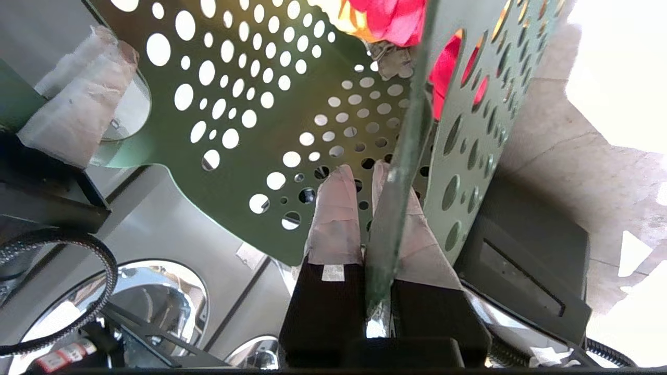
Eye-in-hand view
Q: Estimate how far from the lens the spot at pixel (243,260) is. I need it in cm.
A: roughly 138.7 centimeters
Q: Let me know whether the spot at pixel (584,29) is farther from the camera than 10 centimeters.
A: yep
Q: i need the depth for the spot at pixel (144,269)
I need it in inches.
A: roughly 41.7 inches
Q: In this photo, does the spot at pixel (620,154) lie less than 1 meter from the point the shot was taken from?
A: yep
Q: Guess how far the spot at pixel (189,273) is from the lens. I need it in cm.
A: roughly 119.9 centimeters
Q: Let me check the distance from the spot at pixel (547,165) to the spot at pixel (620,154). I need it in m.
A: roughly 0.083 meters
